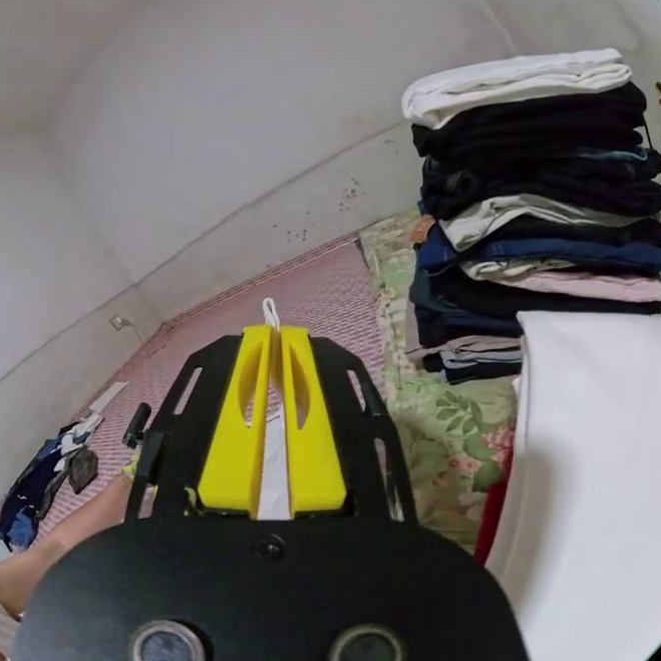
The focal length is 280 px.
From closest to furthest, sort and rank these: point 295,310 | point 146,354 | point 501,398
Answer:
point 501,398 < point 295,310 < point 146,354

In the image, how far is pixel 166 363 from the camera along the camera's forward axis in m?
1.457

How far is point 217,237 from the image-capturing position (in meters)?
1.799

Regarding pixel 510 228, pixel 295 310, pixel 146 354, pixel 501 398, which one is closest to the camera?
pixel 510 228

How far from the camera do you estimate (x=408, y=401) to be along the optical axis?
48.0 cm

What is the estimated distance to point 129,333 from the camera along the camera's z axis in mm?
1915

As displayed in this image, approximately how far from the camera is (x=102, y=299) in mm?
1740

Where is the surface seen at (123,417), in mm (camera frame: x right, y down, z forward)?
(-986, 434, 1105)

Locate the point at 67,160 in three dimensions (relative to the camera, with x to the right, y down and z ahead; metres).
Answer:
(-2.049, -1.411, 1.397)

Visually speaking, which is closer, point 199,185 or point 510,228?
point 510,228

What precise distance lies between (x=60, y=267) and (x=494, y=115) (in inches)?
96.12

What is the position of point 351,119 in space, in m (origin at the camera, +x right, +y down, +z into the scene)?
(0.158, -1.126, 1.308)

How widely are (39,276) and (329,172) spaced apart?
2.063 metres

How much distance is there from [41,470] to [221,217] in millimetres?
1818

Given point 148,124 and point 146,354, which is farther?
point 146,354

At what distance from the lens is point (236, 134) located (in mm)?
1388

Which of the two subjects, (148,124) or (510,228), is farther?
(148,124)

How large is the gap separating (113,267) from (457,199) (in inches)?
100.23

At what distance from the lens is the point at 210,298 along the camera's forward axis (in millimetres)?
2091

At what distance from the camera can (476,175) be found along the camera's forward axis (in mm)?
260

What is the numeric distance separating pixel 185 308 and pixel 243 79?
1.760 meters

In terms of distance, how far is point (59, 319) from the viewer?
1.364 m

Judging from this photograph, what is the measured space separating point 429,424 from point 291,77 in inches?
67.60
